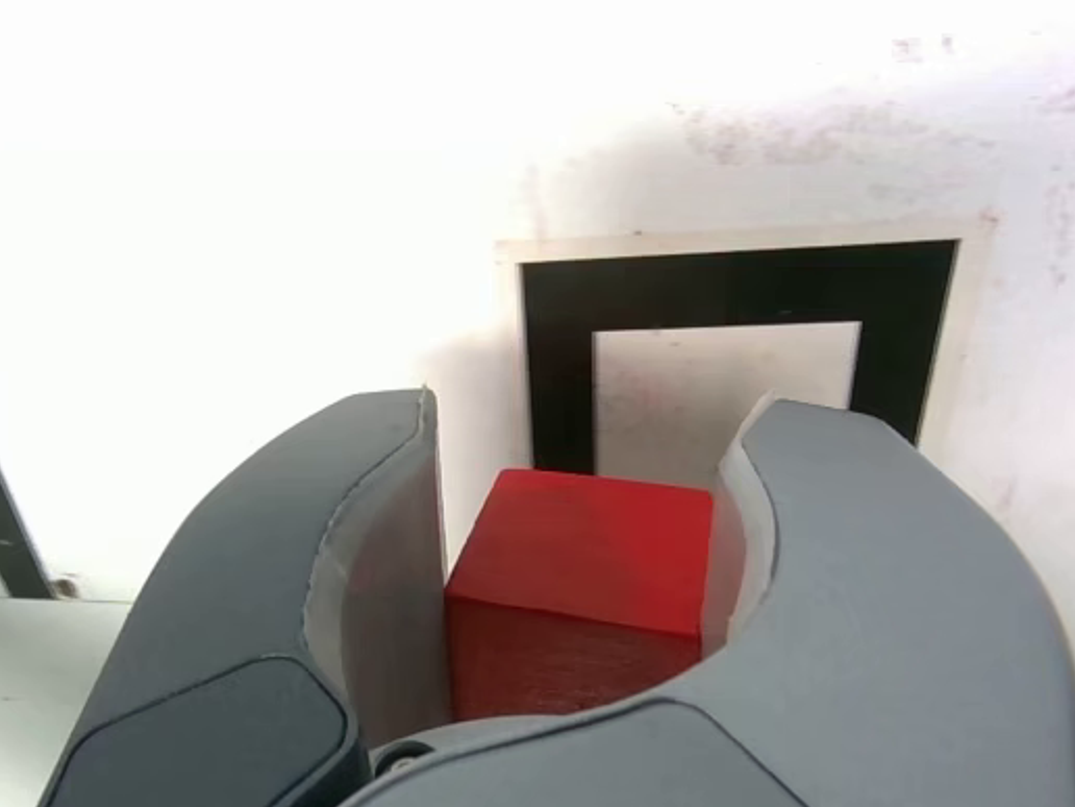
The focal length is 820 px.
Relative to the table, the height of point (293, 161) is 0.0 cm.
